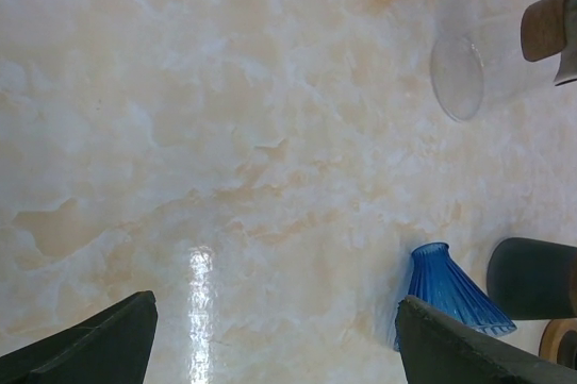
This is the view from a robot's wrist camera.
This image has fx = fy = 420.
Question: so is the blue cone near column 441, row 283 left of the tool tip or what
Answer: nope

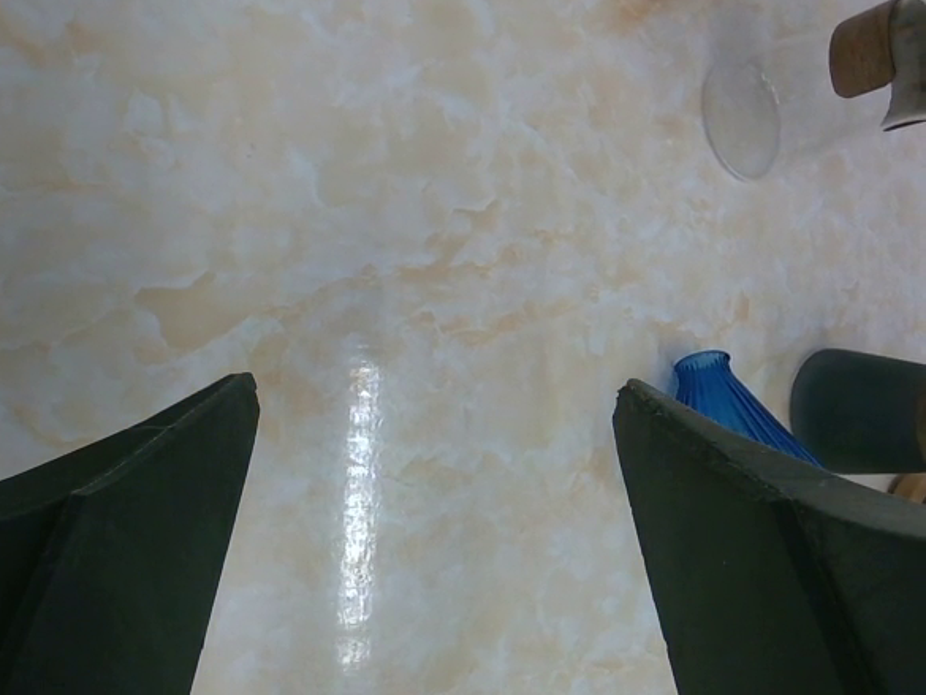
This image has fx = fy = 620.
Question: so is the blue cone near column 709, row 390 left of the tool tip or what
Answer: nope

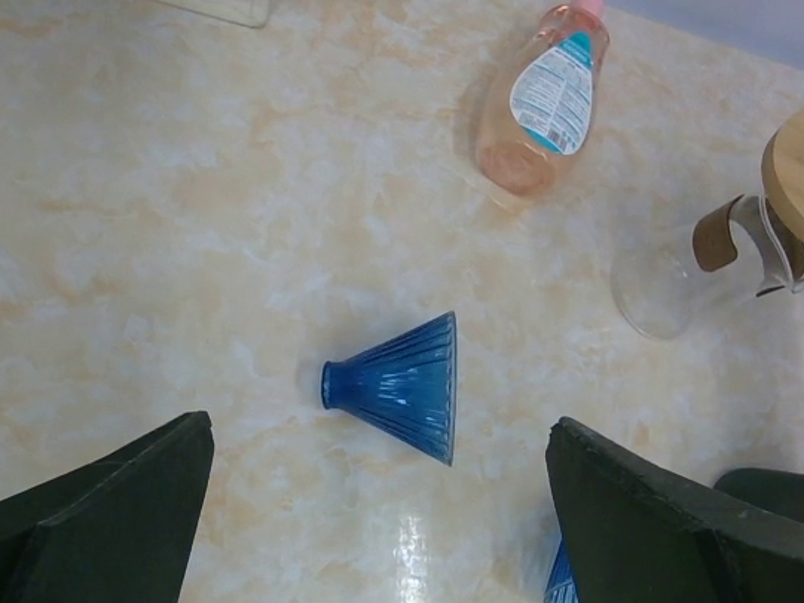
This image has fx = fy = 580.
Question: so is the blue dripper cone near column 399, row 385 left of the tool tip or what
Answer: nope

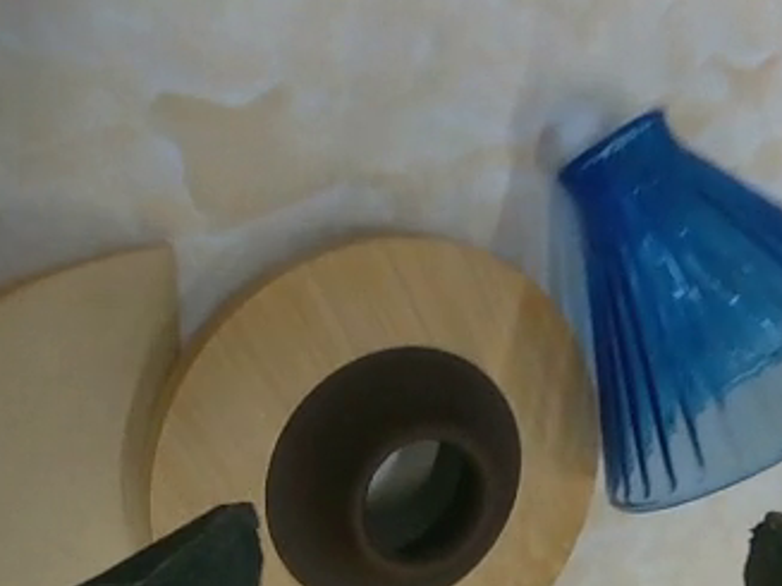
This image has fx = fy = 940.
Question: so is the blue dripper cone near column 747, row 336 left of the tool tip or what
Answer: nope

